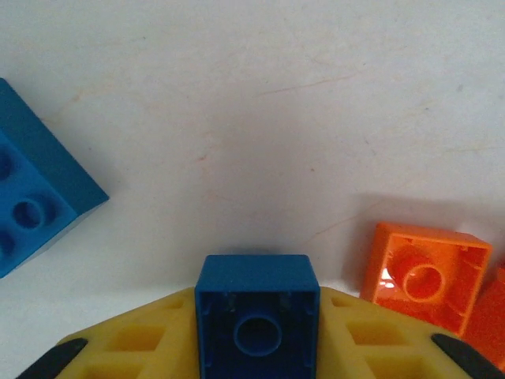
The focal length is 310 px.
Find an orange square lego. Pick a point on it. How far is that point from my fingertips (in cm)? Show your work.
Where the fingertips would meet: at (258, 304), depth ~ 9.4 cm
Orange square lego: at (424, 272), depth ~ 9.8 cm
Forward = object depth - fingertip depth = 9.8 - 9.4 = 0.4 cm
Right of the fingertips ~ 5.3 cm
Down from the fingertips ~ -0.8 cm
Straight-line distance = sqrt(forward**2 + right**2 + down**2) = sqrt(0.4**2 + 5.3**2 + (-0.8)**2) = 5.4 cm
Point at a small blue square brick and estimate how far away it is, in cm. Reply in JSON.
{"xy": [258, 300], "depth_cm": 8.3}
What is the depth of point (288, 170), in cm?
9.9
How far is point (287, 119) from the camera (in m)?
0.10
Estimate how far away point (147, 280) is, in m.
0.11
